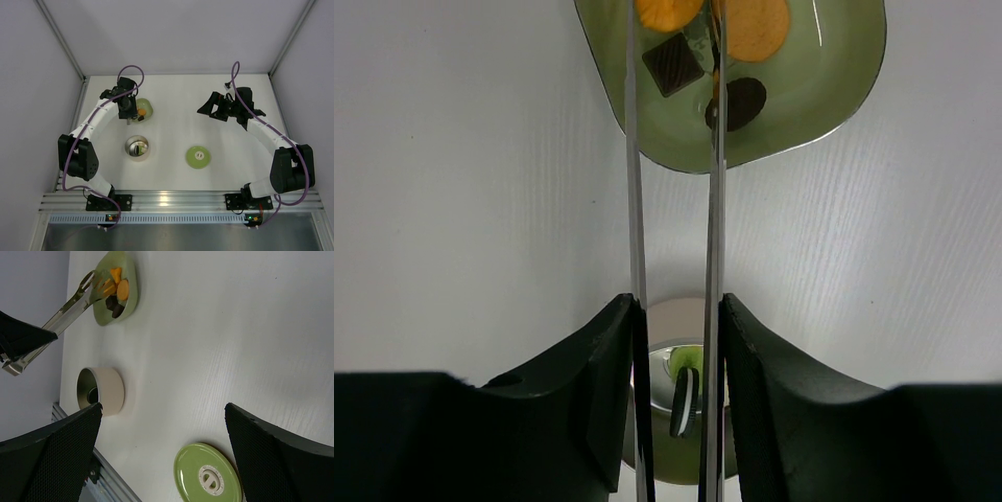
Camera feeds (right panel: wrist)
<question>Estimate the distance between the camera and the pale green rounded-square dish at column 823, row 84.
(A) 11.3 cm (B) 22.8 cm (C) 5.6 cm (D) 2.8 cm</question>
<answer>(B)</answer>
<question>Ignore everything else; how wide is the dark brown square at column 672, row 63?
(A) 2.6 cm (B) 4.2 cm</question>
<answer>(A)</answer>
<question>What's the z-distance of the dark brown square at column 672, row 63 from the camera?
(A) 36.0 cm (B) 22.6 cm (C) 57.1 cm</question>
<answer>(B)</answer>
